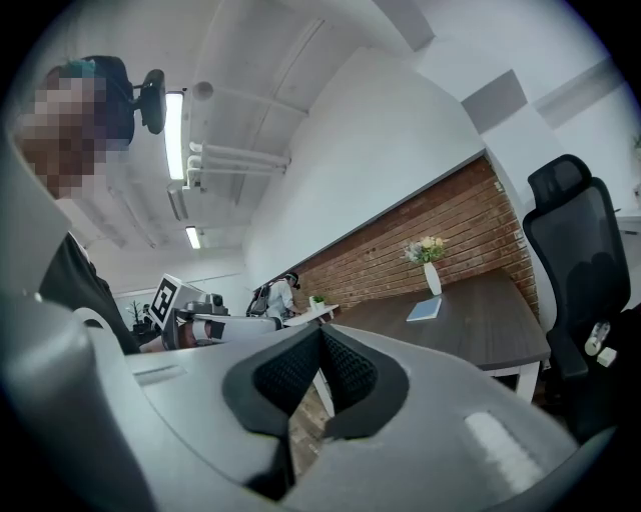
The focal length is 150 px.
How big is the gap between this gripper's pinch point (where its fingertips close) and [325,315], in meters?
1.733

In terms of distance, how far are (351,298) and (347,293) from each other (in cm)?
7.3

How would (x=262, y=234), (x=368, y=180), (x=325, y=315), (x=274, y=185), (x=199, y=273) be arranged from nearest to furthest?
1. (x=368, y=180)
2. (x=325, y=315)
3. (x=274, y=185)
4. (x=262, y=234)
5. (x=199, y=273)

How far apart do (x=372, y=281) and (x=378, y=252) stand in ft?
0.946

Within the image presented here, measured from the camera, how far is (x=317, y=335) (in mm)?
95

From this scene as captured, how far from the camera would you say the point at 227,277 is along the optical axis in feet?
13.913

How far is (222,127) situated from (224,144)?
0.264m

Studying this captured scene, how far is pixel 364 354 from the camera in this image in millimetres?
63

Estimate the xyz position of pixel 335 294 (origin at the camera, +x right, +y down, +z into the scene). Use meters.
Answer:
(0.172, 0.509, 1.797)

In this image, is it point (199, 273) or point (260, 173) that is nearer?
point (260, 173)

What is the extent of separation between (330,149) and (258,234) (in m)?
2.465

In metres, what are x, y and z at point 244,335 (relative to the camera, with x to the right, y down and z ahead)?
(-0.079, 0.086, 0.136)

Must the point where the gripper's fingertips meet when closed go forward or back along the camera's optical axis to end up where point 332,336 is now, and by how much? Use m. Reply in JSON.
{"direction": "back", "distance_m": 0.020}

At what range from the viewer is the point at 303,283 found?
230.9cm

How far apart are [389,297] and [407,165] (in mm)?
1058

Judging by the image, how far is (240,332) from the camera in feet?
0.448

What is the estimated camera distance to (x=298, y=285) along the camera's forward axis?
2.121 m

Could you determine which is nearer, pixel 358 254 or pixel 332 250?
pixel 358 254

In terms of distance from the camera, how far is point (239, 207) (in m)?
2.961

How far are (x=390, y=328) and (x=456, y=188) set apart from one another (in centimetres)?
97.1

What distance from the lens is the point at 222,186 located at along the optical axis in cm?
229.4

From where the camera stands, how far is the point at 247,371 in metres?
0.046

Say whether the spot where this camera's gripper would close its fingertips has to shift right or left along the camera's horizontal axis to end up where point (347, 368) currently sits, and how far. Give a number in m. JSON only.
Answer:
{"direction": "right", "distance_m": 0.021}

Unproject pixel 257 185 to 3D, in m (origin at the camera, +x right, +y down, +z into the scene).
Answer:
(-1.168, -1.250, 2.561)

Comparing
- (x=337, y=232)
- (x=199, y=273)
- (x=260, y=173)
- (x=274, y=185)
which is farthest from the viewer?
(x=199, y=273)

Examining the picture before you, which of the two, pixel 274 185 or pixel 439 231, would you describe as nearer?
pixel 439 231

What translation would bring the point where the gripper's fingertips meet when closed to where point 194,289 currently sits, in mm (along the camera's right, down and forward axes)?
(-170, -1, 67)
